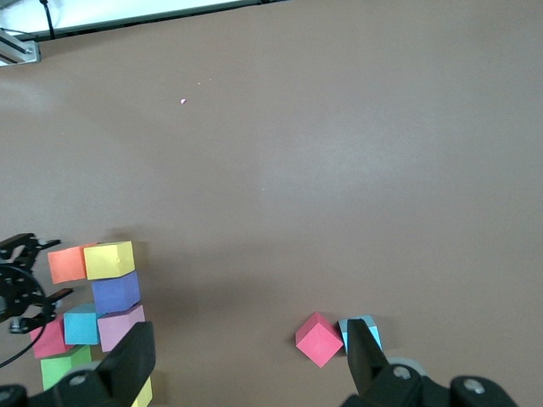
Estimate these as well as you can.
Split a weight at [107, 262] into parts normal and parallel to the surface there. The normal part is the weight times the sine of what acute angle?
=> 86 degrees
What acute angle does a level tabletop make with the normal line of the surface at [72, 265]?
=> 87 degrees
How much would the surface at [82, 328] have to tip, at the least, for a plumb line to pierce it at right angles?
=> 2 degrees
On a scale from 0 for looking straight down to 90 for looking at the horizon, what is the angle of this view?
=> 4 degrees
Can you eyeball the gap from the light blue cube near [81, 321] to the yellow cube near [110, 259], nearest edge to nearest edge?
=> 6.1 centimeters
